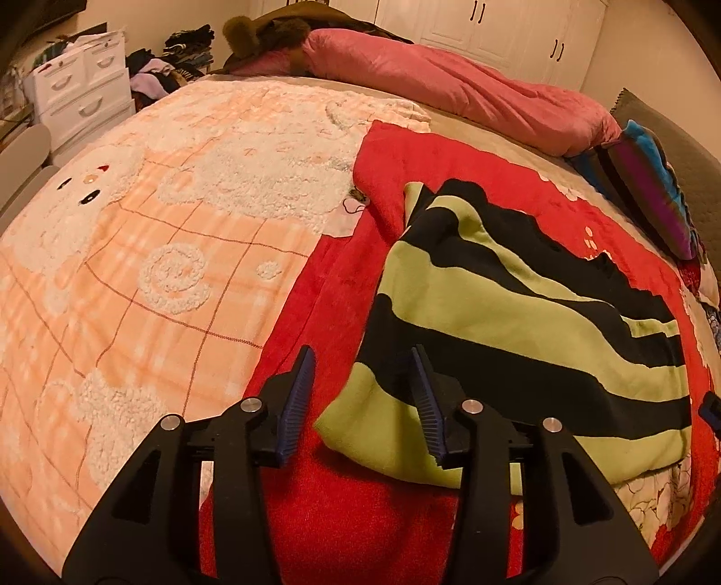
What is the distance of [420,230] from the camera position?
0.537 feet

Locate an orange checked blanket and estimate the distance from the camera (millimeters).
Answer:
(149, 251), 179 millimeters

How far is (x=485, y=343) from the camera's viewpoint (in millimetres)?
134

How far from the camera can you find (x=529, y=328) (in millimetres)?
134

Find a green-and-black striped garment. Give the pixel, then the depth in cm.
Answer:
(532, 328), 13.4 cm

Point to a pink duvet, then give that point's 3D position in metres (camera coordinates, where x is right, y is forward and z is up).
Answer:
(450, 85), at (0.217, 0.514, 0.485)

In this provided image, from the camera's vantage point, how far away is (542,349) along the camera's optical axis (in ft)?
0.423

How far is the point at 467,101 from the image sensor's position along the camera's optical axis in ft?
1.710

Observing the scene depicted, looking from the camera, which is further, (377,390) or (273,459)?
(377,390)

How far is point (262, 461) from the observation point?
0.061 metres

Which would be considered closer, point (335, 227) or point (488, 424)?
point (488, 424)

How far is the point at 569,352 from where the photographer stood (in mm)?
127

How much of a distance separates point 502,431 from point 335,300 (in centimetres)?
12.0

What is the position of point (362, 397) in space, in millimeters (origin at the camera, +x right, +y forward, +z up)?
(1, 106, -45)

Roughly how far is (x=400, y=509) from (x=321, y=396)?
0.229ft

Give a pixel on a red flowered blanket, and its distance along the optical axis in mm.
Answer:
(342,508), 95 mm

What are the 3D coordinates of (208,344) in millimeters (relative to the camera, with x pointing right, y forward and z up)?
(-92, 148, -35)

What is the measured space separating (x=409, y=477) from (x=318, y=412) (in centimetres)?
5.3

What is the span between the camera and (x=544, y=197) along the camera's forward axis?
12.81 inches

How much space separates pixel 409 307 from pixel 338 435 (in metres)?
0.074

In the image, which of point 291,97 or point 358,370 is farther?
point 291,97
